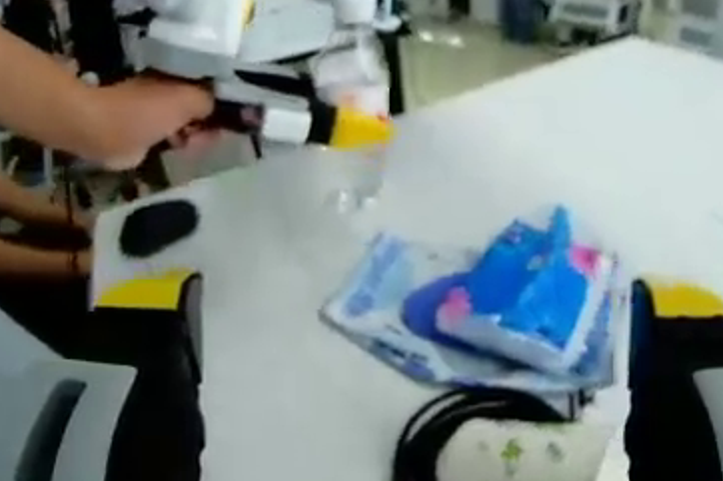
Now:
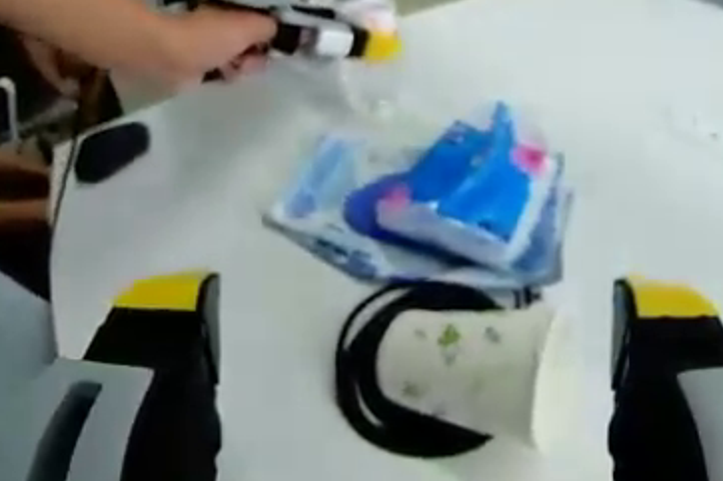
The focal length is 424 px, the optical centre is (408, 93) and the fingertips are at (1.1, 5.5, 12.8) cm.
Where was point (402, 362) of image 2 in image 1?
[464, 471]
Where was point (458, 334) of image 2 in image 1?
[520, 449]
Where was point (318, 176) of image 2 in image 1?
[376, 275]
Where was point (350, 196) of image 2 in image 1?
[408, 297]
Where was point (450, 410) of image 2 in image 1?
out of view
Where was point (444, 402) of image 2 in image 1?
out of view
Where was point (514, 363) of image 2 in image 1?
[574, 479]
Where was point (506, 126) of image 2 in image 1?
[564, 228]
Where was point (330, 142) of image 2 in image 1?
[388, 239]
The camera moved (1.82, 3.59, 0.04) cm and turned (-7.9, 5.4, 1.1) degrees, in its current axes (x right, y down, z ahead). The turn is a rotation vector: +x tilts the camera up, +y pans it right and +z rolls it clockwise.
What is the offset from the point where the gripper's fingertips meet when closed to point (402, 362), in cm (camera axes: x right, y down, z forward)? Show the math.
In image 1: (464, 471)
Lens distortion: too large to triangulate
Depth ≈ 16.3 cm
Right of the camera ≈ -0.3 cm
Down from the camera ≈ 12.1 cm
Offset = (right, down, depth) - fingertips = (-0.3, 12.1, 16.3) - (1.1, 5.5, 12.8) = (-1.4, 6.6, 3.5) cm
Between the fingers? no
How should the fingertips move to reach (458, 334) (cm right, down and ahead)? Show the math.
In image 1: (520, 449)
Lens distortion: too large to triangulate
Depth ≈ 15.8 cm
Right of the camera ≈ 2.1 cm
Down from the camera ≈ 10.2 cm
Offset = (right, down, depth) - fingertips = (2.1, 10.2, 15.8) - (1.1, 5.5, 12.8) = (1.0, 4.7, 3.0) cm
Between the fingers? no
